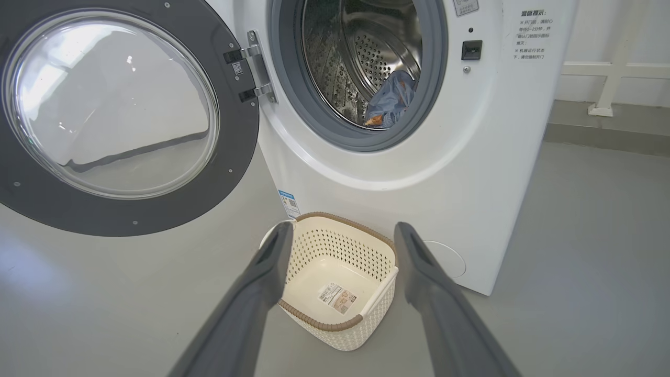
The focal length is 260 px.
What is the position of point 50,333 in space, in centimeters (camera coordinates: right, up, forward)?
(-71.8, -36.9, 61.1)

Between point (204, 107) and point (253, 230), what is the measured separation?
450 mm

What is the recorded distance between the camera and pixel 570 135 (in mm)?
854

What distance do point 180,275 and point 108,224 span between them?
323 millimetres

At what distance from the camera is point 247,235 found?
795 millimetres

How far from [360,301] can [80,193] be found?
1.756 ft

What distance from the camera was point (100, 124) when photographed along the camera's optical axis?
0.373 m

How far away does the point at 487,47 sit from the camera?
0.931 feet

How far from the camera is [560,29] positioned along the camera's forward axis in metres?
0.229

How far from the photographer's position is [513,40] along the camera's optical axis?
25.5 cm

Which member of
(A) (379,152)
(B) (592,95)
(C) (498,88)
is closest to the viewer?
(C) (498,88)

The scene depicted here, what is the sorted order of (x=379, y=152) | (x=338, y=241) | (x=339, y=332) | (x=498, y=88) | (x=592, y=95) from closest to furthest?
(x=498, y=88), (x=339, y=332), (x=379, y=152), (x=338, y=241), (x=592, y=95)

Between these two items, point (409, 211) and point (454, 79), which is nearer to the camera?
point (454, 79)

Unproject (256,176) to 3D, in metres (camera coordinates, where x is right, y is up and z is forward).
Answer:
(-0.329, 0.051, 1.099)

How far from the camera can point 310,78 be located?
0.544 m

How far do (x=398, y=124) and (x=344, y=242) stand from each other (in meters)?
0.311

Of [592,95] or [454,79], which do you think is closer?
[454,79]

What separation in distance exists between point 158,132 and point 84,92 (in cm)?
10.5

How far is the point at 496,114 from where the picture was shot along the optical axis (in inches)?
11.95

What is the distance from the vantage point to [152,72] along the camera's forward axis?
0.389 meters

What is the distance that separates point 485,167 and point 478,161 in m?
0.012

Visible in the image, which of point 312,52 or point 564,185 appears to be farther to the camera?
point 564,185

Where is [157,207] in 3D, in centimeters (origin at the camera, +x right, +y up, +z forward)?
(-33.1, -3.6, 48.1)
